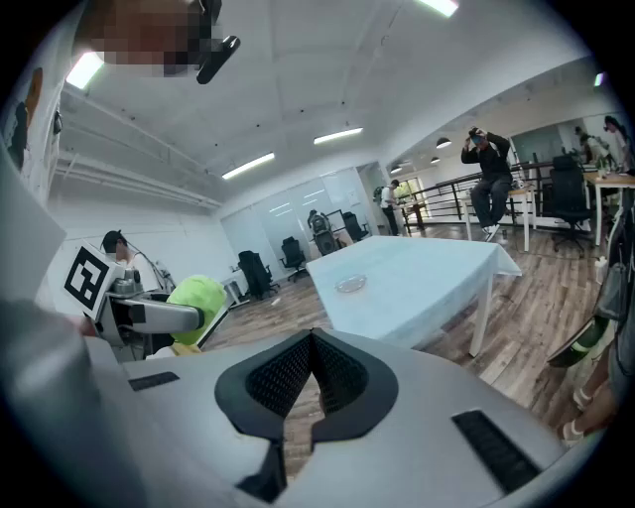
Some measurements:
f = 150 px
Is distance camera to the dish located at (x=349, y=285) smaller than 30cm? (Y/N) N
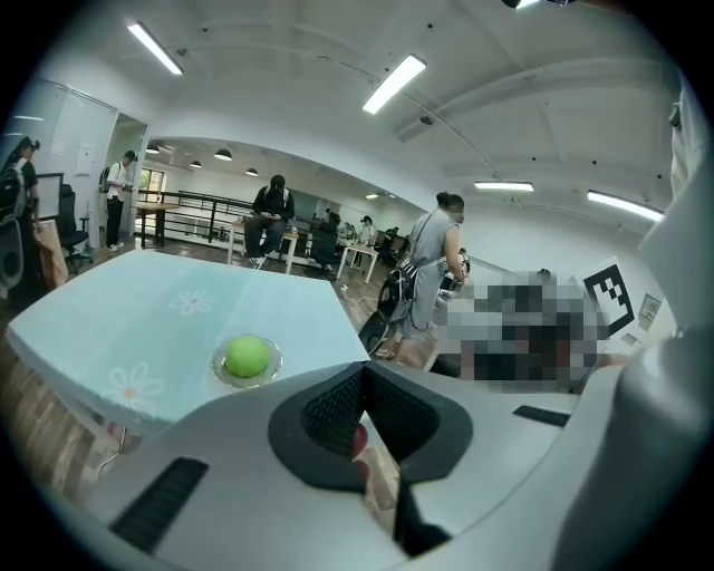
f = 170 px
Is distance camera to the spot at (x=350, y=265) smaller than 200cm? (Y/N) N
